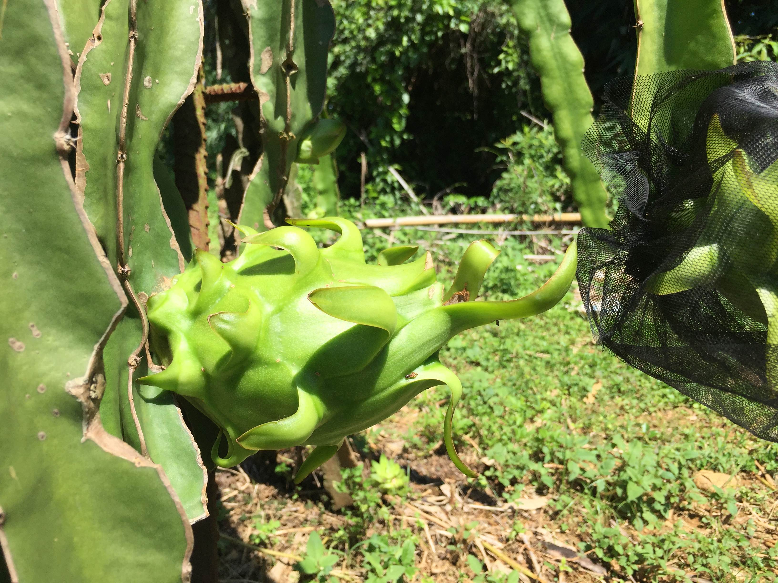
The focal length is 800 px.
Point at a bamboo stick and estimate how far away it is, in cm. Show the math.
Location: (471, 220)
Edge pixels: (365, 221), (580, 217)
Size in pixels = √((580 - 365)² + (221 - 217)²) = 215 px
True size ≈ 90.0 cm
Depth = focal length × true size / size in pixels = 800 × 90.0 / 215 = 334.9 cm
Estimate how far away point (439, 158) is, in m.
4.414
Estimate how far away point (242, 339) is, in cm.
124.6
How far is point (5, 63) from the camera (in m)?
1.201
